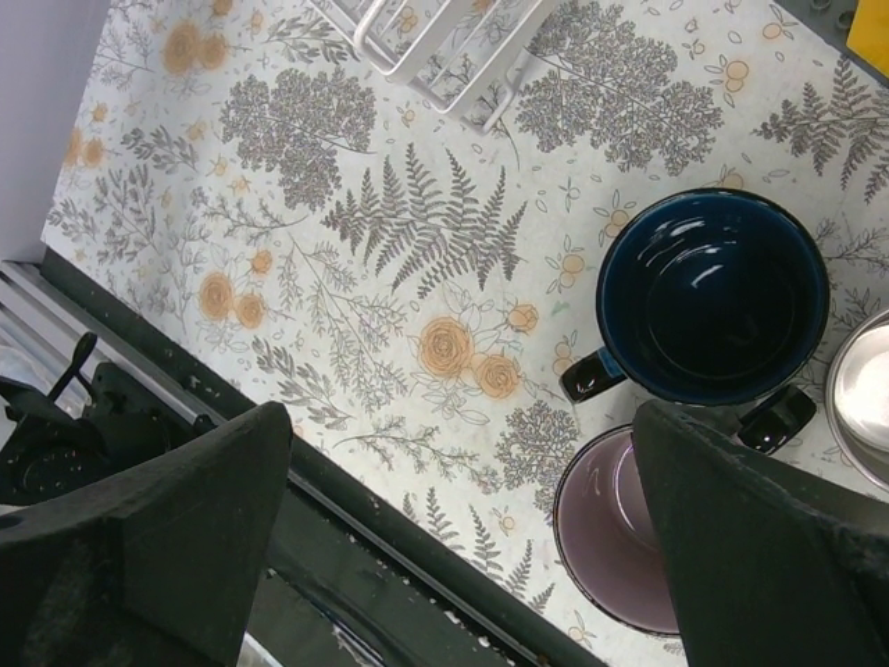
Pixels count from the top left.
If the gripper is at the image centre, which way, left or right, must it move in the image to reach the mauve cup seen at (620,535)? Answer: right
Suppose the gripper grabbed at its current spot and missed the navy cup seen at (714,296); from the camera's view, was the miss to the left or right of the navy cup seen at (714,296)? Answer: left
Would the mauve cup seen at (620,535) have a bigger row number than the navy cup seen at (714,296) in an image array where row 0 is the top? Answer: yes
